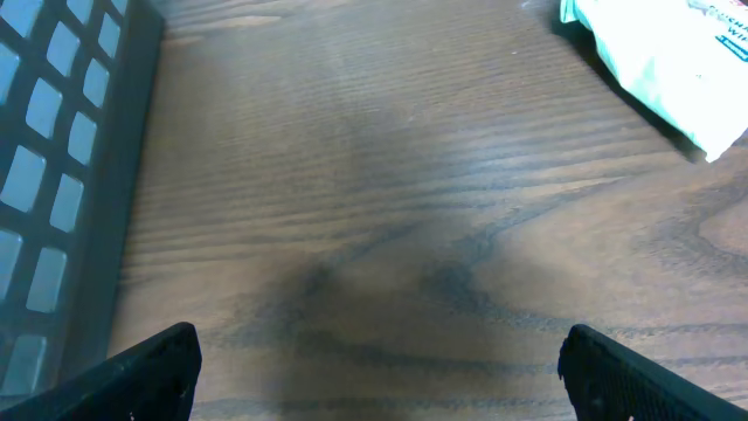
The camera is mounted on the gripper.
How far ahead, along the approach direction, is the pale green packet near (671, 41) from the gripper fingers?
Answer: Around 12.7 cm to go.
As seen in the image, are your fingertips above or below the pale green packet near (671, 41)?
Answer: In the image, the fingertips are below the pale green packet near (671, 41).
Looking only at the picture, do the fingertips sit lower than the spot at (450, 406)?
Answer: No.
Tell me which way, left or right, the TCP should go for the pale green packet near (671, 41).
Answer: I'm going with right.
